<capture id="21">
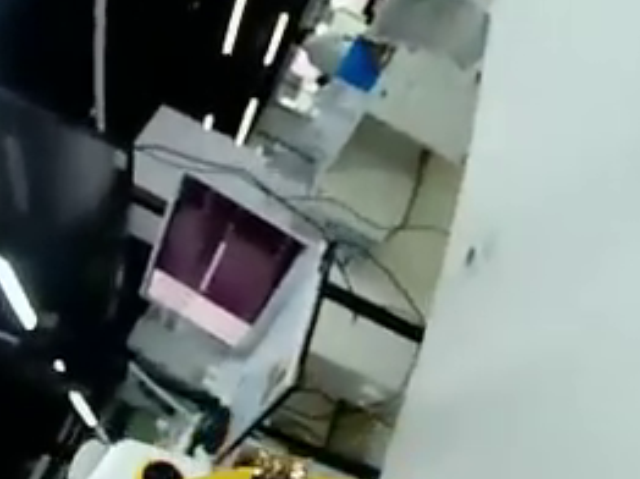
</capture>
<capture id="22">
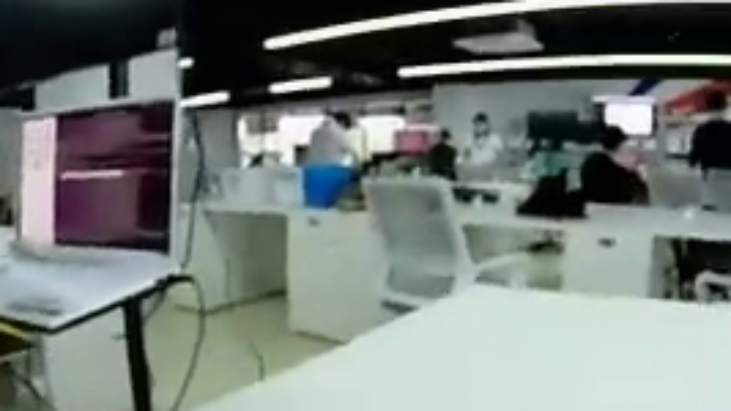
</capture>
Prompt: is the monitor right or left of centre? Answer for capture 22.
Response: Left

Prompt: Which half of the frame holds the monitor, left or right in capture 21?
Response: Left

